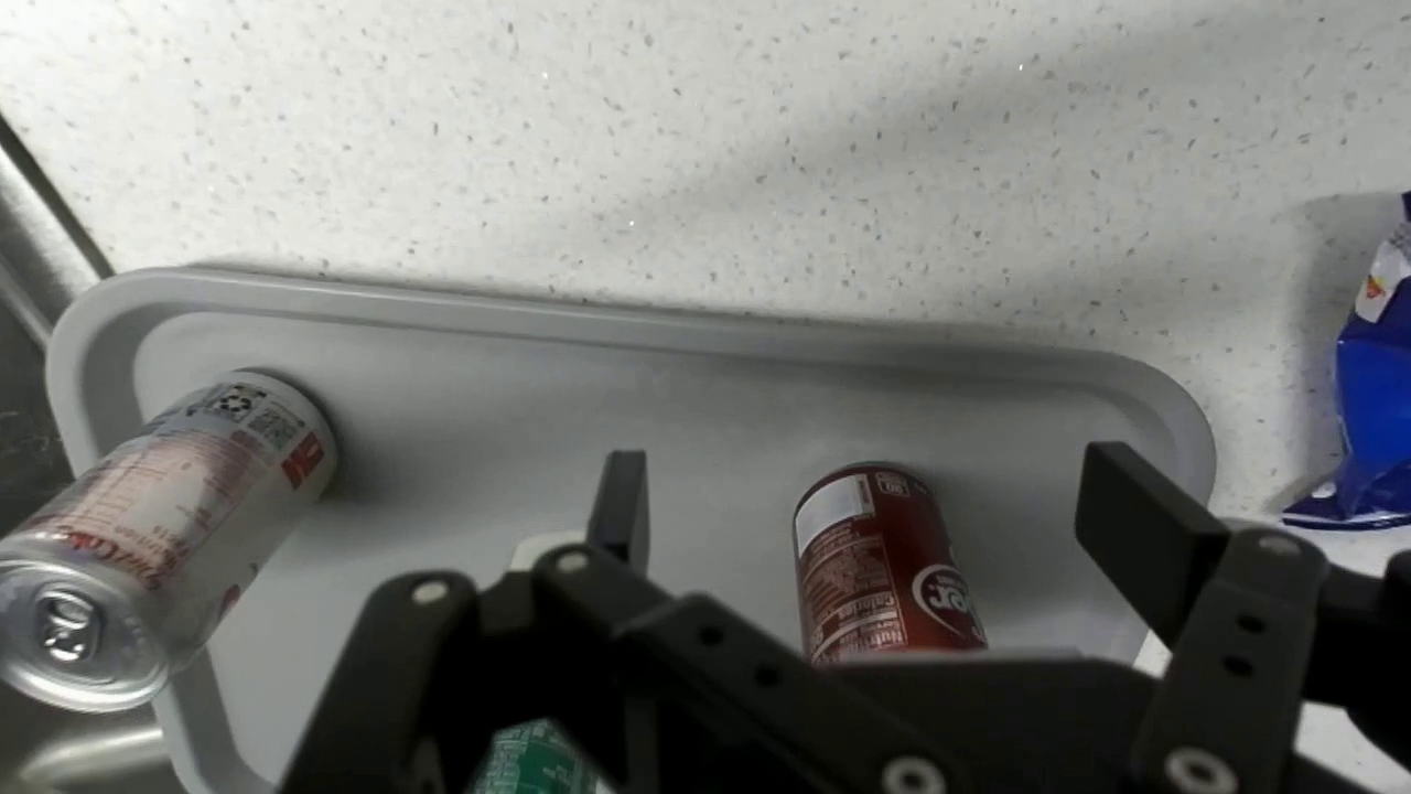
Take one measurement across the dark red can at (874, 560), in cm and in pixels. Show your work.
Physical size ≈ 5.3 cm
Edges: (796, 567), (952, 554)
Size in the image = √((952 - 796)² + (567 - 554)²) = 157 px
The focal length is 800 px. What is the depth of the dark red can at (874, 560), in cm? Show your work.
Depth = focal length · physical size / size in the image = 800 · 5.3 / 157 = 27.0 cm
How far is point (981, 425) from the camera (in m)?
0.296
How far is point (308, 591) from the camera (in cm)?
34.3
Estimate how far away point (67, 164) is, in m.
0.265
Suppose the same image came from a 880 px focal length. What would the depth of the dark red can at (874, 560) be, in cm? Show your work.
Depth = focal length · physical size / size in the image = 880 · 5.3 / 157 = 29.7 cm
